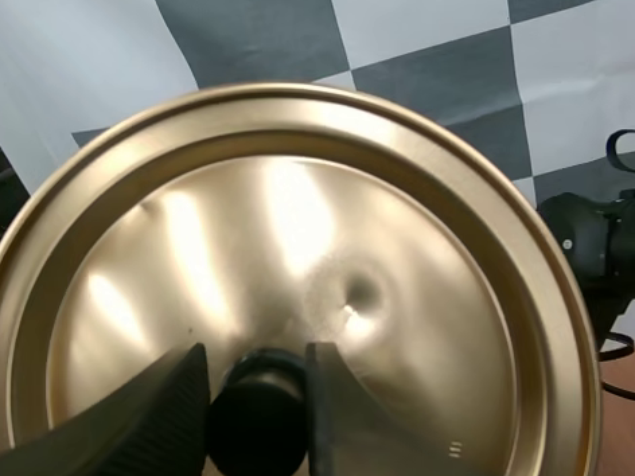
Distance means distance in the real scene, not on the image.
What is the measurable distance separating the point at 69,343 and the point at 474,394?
4.74 inches

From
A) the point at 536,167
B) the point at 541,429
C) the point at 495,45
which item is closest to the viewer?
the point at 541,429

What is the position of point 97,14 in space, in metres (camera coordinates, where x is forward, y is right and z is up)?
(0.494, -0.211, 0.215)

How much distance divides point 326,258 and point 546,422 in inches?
2.98

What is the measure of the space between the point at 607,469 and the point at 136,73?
605 mm

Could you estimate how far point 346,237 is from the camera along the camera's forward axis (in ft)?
0.502

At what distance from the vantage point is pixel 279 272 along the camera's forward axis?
0.500 feet

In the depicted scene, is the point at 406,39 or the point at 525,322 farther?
the point at 406,39

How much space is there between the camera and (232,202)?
0.154 meters

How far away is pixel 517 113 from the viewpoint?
52.8cm

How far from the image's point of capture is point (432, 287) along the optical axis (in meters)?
0.152

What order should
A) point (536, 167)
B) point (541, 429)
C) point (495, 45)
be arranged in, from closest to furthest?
point (541, 429) → point (495, 45) → point (536, 167)

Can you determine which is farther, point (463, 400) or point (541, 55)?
point (541, 55)

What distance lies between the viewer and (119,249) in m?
0.156

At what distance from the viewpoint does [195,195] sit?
0.510 ft

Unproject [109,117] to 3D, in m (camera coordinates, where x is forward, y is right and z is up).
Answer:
(0.538, -0.216, 0.125)

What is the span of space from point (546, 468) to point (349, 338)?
64 millimetres

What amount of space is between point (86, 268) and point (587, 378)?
0.147 metres

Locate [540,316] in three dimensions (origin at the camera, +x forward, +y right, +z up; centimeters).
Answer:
(14.4, 6.1, -2.2)

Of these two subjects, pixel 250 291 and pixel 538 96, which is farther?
pixel 538 96

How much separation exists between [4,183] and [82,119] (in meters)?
2.544

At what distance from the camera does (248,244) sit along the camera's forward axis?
0.153 meters

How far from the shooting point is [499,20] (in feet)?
1.610
